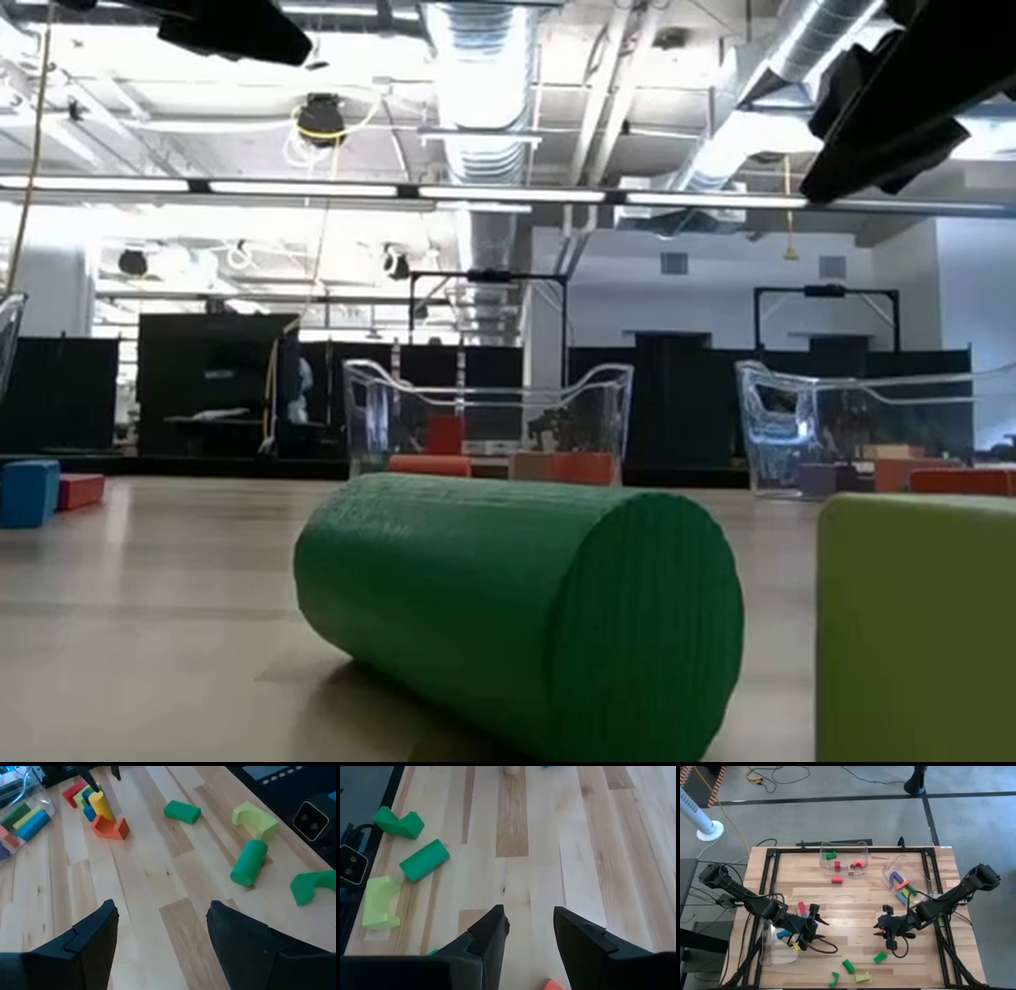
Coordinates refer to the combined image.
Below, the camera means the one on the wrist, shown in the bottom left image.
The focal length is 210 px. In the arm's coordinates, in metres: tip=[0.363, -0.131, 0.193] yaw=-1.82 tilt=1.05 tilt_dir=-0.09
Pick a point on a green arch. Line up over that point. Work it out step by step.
Green arch: pixel (321, 884)
Where the gripper would land: (190, 983)
Error right in the image ≈ 0.170 m
Error up in the image ≈ 0.095 m
Image right, in the arm's axes = (cos(yaw), sin(yaw)) = (cos(-1.82), sin(-1.82)) = (-0.247, -0.969)
Image up, in the arm's axes = (-sin(yaw), cos(yaw)) = (0.969, -0.247)
Move = error right * image right + error up * image up = 0.170 * (-0.247, -0.969) + 0.095 * (0.969, -0.247) = (0.050, -0.188) m
Goal = tip + move = (0.363, -0.131) + (0.050, -0.188) = (0.413, -0.319) m
Distance to move = sqrt(0.050^2 + (-0.188)^2) = 0.195 m
Lined up before moving (within 0.02 m)? 0.195 >= 0.02, so no
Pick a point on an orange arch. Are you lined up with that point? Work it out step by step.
Orange arch: pixel (110, 827)
Where the gripper would land: (190, 983)
Error right in the image ≈ -0.109 m
Error up in the image ≈ 0.264 m
Image right, in the arm's axes = (cos(yaw), sin(yaw)) = (cos(-1.82), sin(-1.82)) = (-0.247, -0.969)
Image up, in the arm's axes = (-sin(yaw), cos(yaw)) = (0.969, -0.247)
Move = error right * image right + error up * image up = -0.109 * (-0.247, -0.969) + 0.264 * (0.969, -0.247) = (0.283, 0.040) m
Goal = tip + move = (0.363, -0.131) + (0.283, 0.040) = (0.646, -0.091) m
Distance to move = sqrt(0.283^2 + 0.040^2) = 0.286 m
Lined up (within 0.02 m)? 0.286 >= 0.02, so no
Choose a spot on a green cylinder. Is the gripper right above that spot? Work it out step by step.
Green cylinder: pixel (249, 862)
Where the gripper would land: (190, 983)
Error right in the image ≈ 0.097 m
Error up in the image ≈ 0.132 m
Image right, in the arm's axes = (cos(yaw), sin(yaw)) = (cos(-1.82), sin(-1.82)) = (-0.247, -0.969)
Image up, in the arm's axes = (-sin(yaw), cos(yaw)) = (0.969, -0.247)
Move = error right * image right + error up * image up = 0.097 * (-0.247, -0.969) + 0.132 * (0.969, -0.247) = (0.104, -0.127) m
Goal = tip + move = (0.363, -0.131) + (0.104, -0.127) = (0.467, -0.258) m
Distance to move = sqrt(0.104^2 + (-0.127)^2) = 0.164 m
Lined up (within 0.02 m)? 0.164 >= 0.02, so no
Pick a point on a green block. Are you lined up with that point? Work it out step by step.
Green block: pixel (183, 811)
Where the gripper would land: (190, 983)
Error right in the image ≈ 0.027 m (measured parallel to the ground, though from here the point appears left of the landing spot)
Error up in the image ≈ 0.264 m
Image right, in the arm's axes = (cos(yaw), sin(yaw)) = (cos(-1.82), sin(-1.82)) = (-0.247, -0.969)
Image up, in the arm's axes = (-sin(yaw), cos(yaw)) = (0.969, -0.247)
Move = error right * image right + error up * image up = 0.027 * (-0.247, -0.969) + 0.264 * (0.969, -0.247) = (0.249, -0.091) m
Goal = tip + move = (0.363, -0.131) + (0.249, -0.091) = (0.612, -0.222) m
Distance to move = sqrt(0.249^2 + (-0.091)^2) = 0.265 m
Lined up (within 0.02 m)? 0.265 >= 0.02, so no
